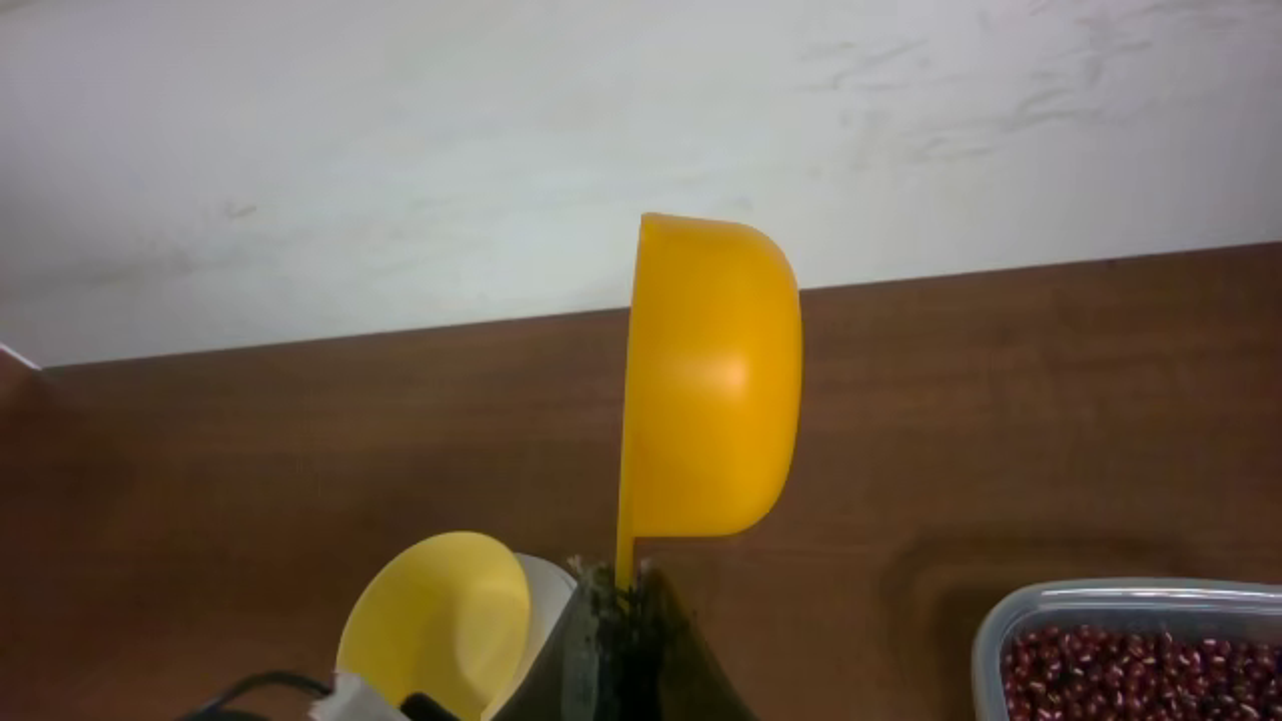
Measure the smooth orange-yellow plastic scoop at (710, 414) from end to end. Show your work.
Real span: about 5.3 cm
Edges: (704, 536), (722, 222)
Apparent span = sqrt((722 - 704)^2 + (536 - 222)^2) = 315 px
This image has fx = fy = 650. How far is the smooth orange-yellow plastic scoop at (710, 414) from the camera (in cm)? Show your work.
Distance = focal length * real span / apparent span = 650 * 5.3 / 315 = 10.9 cm
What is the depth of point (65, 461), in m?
0.72
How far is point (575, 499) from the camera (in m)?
0.50
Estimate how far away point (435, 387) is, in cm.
62.5
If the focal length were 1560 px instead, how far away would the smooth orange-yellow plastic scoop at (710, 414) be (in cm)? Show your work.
Distance = focal length * real span / apparent span = 1560 * 5.3 / 315 = 26.2 cm
